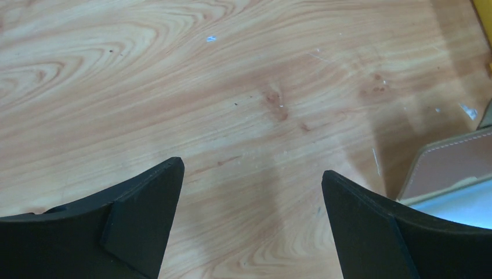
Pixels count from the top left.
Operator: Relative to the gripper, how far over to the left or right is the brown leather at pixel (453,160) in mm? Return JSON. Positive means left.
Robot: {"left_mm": -129}
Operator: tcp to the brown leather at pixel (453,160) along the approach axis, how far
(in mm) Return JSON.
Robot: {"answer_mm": 12}
